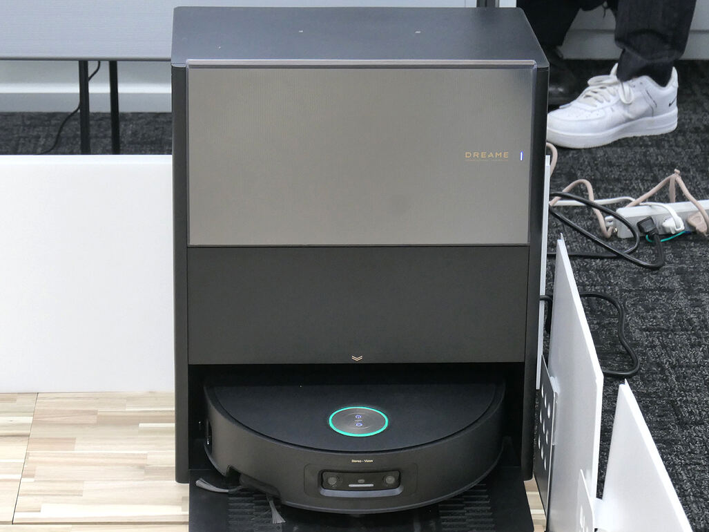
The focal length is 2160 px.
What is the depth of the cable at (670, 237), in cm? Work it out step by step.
Edges: (645, 238), (692, 232)
Real size across the view ≈ 7.6 cm
Size in the image = √((692 − 645)² + (238 − 232)²) = 47 px
Depth = focal length × real size ÷ size in the image = 2160 × 7.6 ÷ 47 = 349.3 cm
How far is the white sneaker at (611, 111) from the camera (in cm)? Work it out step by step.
Edges: (547, 118), (677, 91)
Real size across the view ≈ 24.2 cm
Size in the image = √((677 − 547)² + (118 − 91)²) = 133 px
Depth = focal length × real size ÷ size in the image = 2160 × 24.2 ÷ 133 = 393.0 cm
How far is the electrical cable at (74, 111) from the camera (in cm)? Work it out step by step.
Edges: (101, 63), (45, 154)
Real size across the view ≈ 18.8 cm
Size in the image = √((101 − 45)² + (154 − 63)²) = 107 px
Depth = focal length × real size ÷ size in the image = 2160 × 18.8 ÷ 107 = 379.5 cm
